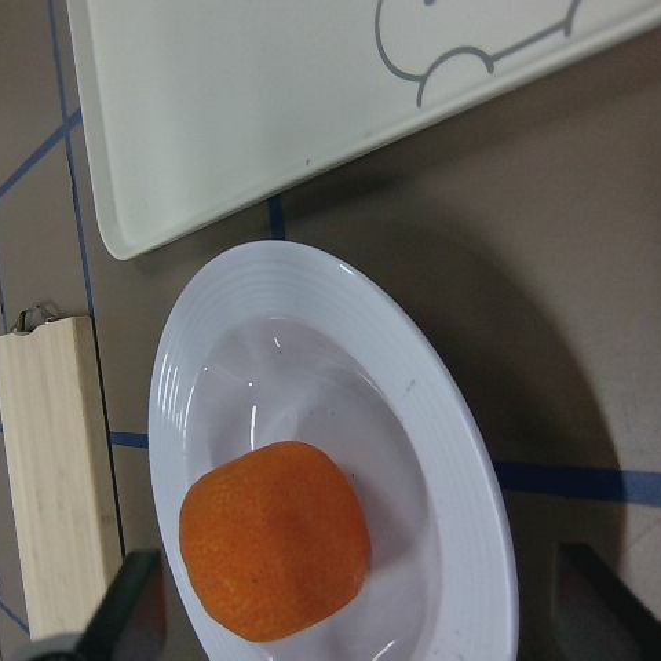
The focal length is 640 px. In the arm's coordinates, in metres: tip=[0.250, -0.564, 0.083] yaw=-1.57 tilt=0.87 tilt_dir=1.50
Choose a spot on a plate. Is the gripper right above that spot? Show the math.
Plate: pixel (468, 468)
Spot straight below the gripper: (466, 517)
Gap right in the picture ≈ 0.002 m
Gap up in the picture ≈ 0.015 m
Picture right, in the arm's axes = (cos(yaw), sin(yaw)) = (cos(-1.57), sin(-1.57)) = (0.001, -1.000)
Picture up, in the arm's axes = (-sin(yaw), cos(yaw)) = (1.000, 0.001)
Move = gap right * picture right + gap up * picture up = 0.002 * (0.001, -1.000) + 0.015 * (1.000, 0.001) = (0.015, -0.002) m
Goal = tip + move = (0.250, -0.564) + (0.015, -0.002) = (0.265, -0.566) m
Distance to move = sqrt(0.015^2 + (-0.002)^2) = 0.015 m
Lined up (within 0.02 m)? 0.015 < 0.02, so yes
